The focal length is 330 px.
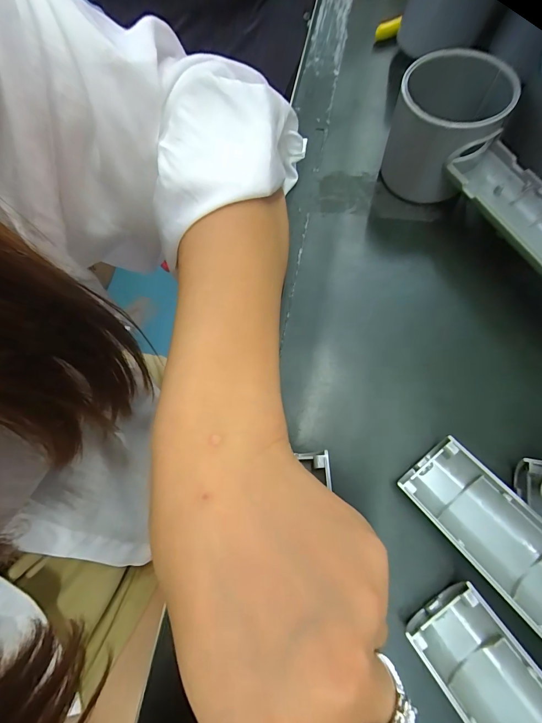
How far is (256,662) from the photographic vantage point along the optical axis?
0.080 m

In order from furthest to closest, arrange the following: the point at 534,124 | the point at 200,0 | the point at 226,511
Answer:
the point at 200,0 → the point at 534,124 → the point at 226,511

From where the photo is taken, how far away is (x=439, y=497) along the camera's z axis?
0.499ft

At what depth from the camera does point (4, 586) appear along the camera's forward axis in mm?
244

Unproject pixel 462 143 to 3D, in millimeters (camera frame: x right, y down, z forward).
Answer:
(98, -111, 167)

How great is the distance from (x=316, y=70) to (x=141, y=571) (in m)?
0.471

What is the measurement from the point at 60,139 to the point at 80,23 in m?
0.043

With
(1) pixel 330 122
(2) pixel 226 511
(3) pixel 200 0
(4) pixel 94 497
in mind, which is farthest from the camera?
(3) pixel 200 0

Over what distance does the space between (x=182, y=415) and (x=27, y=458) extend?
17.0cm

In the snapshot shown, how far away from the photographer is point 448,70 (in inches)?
7.06

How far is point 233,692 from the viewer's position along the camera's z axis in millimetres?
78

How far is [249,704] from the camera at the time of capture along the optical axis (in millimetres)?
76

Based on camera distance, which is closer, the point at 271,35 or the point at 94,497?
the point at 94,497

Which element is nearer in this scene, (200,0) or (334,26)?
(334,26)

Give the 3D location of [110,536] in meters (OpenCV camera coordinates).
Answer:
(-0.134, 0.147, 0.275)

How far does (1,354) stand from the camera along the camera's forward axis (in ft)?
0.440

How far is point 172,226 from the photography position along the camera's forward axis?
0.156 meters

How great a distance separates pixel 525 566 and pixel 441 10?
1.156 feet

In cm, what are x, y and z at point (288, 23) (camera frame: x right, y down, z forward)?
(2.6, -49.2, 47.8)

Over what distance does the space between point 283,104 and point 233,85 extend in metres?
0.036

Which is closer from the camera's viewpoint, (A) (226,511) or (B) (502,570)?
(A) (226,511)

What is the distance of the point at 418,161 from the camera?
18.8 centimetres

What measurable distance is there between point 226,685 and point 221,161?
7.27 inches
